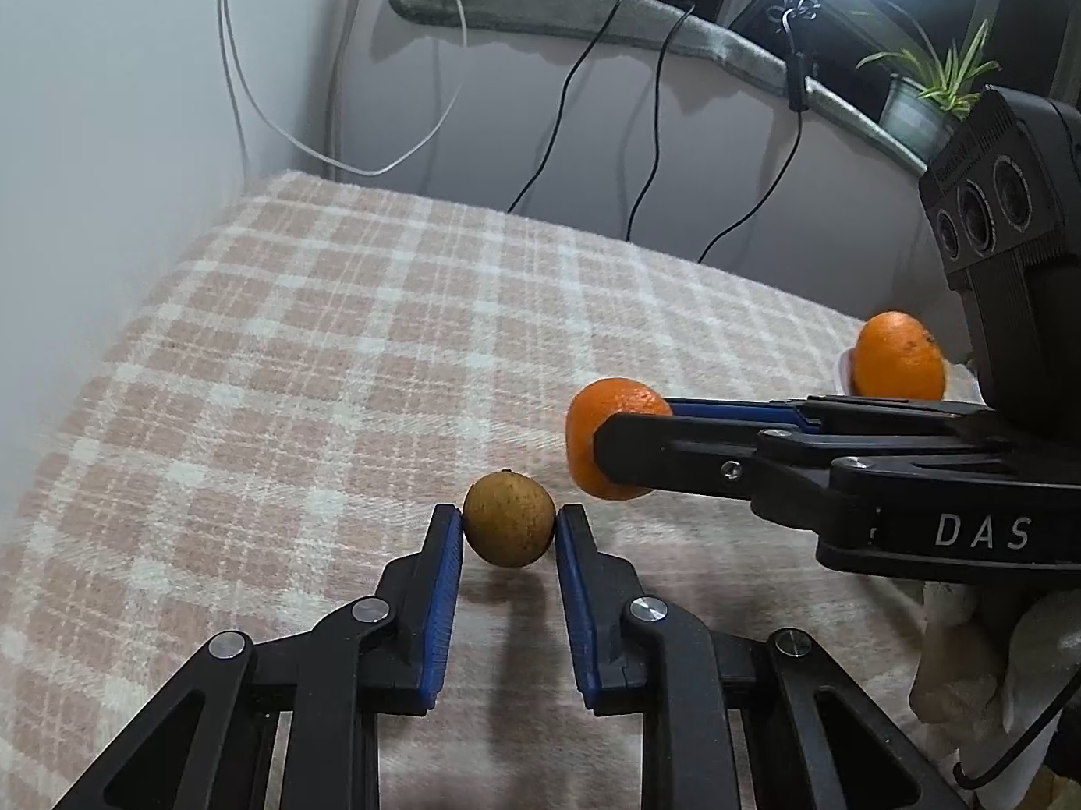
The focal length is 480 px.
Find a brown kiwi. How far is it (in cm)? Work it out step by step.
Pixel: (508, 509)
Endpoints: (488, 562), (527, 477)
Size in pixels = sqrt((527 - 488)^2 + (562 - 477)^2) = 94 px
Physical size ≈ 2.4 cm
Distance = focal length * physical size / size in pixels = 480 * 2.4 / 94 = 12.3 cm
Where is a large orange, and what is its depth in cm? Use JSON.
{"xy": [607, 396], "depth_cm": 13.6}
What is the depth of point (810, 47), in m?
0.391
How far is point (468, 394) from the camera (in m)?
0.193
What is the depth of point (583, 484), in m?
0.138
